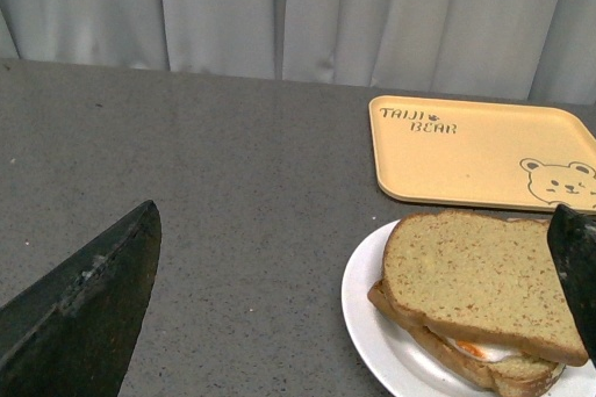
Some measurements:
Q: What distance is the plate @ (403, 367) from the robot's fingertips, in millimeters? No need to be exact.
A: I'd put it at 283 millimeters.
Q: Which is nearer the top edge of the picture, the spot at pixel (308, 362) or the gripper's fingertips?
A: The gripper's fingertips are closer to the top edge than the spot at pixel (308, 362).
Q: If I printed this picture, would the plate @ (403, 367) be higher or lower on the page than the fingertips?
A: In the picture, the plate @ (403, 367) appears lower than the fingertips.
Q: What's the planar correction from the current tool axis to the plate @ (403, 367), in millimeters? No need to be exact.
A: The gripper should go 59 millimeters right and 247 millimeters down.
